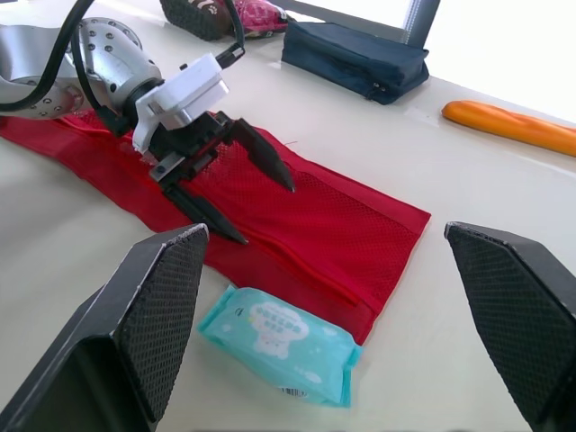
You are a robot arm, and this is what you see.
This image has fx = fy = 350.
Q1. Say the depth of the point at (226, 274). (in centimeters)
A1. 26.7 cm

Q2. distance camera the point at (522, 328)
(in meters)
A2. 0.070 m

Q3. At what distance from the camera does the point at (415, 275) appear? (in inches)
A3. 11.4 in

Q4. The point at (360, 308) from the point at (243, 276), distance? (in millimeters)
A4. 90 mm

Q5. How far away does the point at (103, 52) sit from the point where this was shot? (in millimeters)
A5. 258 mm

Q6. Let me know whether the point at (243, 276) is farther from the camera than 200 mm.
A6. yes

